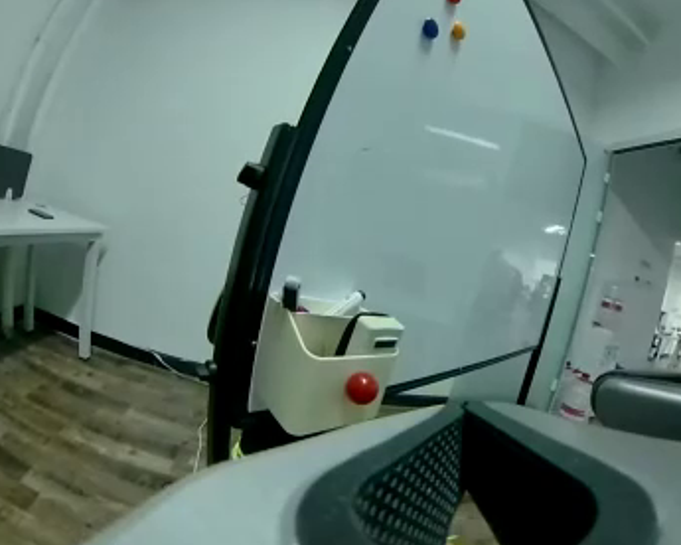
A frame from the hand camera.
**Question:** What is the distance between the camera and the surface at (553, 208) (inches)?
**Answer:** Approximately 31.2 in.

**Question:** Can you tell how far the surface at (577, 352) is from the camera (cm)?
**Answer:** Approximately 183.6 cm.

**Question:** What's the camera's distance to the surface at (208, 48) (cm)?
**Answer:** Approximately 151.3 cm.

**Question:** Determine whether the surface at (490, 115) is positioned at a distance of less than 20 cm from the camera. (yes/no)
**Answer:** No.

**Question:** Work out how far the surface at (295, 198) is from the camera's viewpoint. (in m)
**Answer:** Approximately 0.323 m.

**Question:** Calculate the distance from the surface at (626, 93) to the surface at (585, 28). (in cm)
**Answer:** Approximately 71.9 cm.

